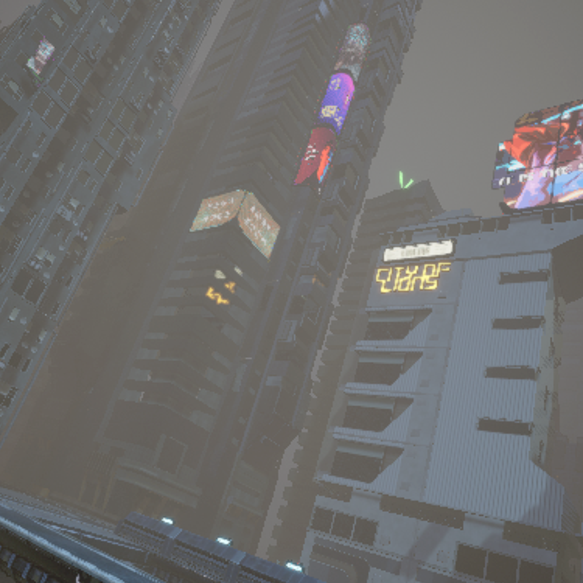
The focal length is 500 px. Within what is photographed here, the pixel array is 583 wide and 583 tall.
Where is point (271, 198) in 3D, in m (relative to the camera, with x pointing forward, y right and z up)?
(73.20, -3.31, 13.03)

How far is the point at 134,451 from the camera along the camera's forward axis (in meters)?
51.4

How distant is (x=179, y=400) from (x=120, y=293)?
1810 cm

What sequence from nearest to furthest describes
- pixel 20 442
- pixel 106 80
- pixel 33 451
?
pixel 106 80 → pixel 33 451 → pixel 20 442

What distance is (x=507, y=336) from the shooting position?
57.1 meters

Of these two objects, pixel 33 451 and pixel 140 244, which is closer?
pixel 33 451

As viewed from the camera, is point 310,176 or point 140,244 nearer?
point 140,244

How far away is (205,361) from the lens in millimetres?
60042

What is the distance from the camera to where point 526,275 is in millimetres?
60584

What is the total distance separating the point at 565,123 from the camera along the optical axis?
6959 cm

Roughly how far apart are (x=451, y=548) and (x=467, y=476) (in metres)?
7.11

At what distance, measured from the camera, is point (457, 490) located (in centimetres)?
5028

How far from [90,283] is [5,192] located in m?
25.8

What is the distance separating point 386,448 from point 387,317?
699 inches

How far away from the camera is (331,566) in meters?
51.6

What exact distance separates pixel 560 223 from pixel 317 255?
1140 inches

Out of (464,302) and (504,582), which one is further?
(464,302)

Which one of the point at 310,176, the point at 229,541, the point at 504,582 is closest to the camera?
the point at 229,541

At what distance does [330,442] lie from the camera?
209ft

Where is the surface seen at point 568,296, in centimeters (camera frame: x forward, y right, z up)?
(6757, 3439, -106)

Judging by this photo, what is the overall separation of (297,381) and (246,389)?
24.0 feet

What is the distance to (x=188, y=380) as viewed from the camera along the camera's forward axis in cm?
5802

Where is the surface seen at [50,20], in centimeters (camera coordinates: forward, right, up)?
(4719, -2287, 2523)
